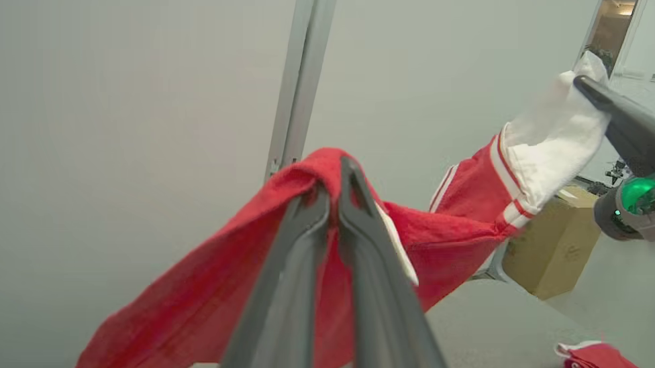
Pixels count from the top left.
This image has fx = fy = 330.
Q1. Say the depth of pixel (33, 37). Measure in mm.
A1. 299

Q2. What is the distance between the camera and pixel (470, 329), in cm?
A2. 49.7

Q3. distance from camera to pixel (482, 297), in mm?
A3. 590

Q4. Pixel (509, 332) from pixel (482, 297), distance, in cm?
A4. 8.1

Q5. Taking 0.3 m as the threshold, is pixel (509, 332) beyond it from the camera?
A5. yes

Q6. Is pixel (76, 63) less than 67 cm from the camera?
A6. yes

